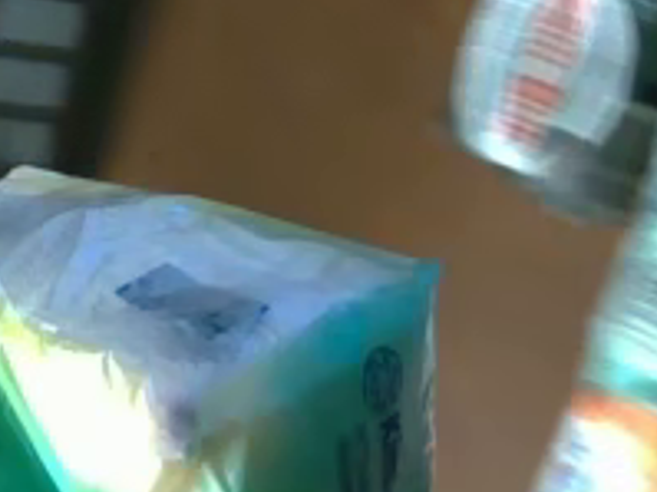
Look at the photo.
<question>I'm trying to figure out if the point at (444, 80) or the point at (229, 371) is closer to the camera. Which? Reply in plain English.</question>
<answer>Between the point at (444, 80) and the point at (229, 371), the one that comes first in depth is the point at (229, 371).</answer>
<question>I'm trying to figure out if the point at (216, 54) or the point at (430, 239) is closer to the camera. Which? Reply in plain English.</question>
<answer>Between the point at (216, 54) and the point at (430, 239), the one that comes first in depth is the point at (430, 239).</answer>
<question>I'm trying to figure out if the point at (84, 24) or the point at (615, 37) is closer to the camera. Which? Reply in plain English.</question>
<answer>Between the point at (84, 24) and the point at (615, 37), the one that comes first in depth is the point at (615, 37).</answer>
<question>What's the distance between the point at (84, 24) and the point at (444, 80)? Reply in plain English.</question>
<answer>Straight-line distance, the point at (84, 24) to the point at (444, 80): 12.1 inches.</answer>
